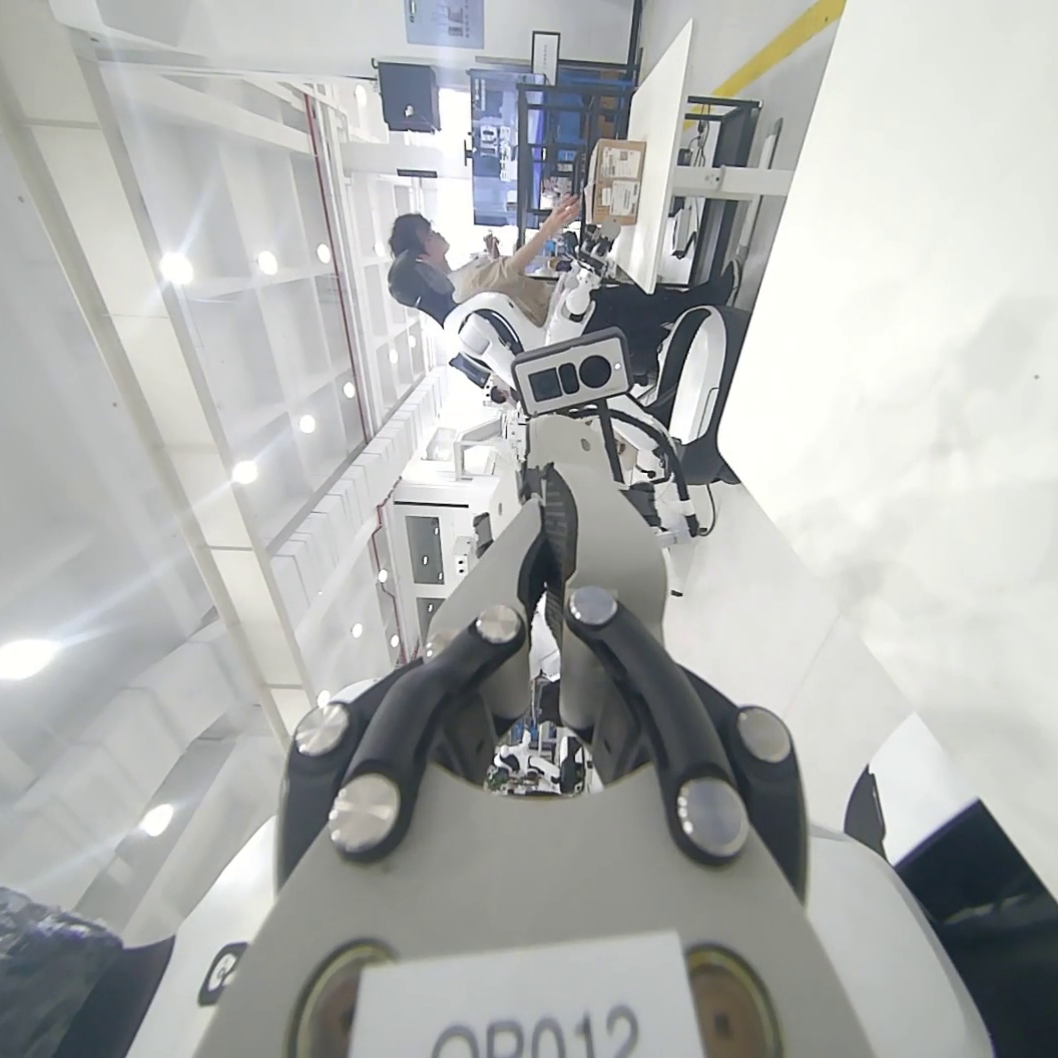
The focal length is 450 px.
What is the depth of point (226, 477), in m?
3.397
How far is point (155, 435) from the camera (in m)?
3.199
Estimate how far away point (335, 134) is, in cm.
420.8
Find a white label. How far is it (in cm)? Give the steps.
Pixel: (615, 997)
Edges: (358, 995), (690, 995)
Span in pixels = 690 − 358 = 332 px
True span ≈ 3.2 cm
Depth = focal length × true span ÷ span in pixels = 450 × 3.2 ÷ 332 = 4.3 cm
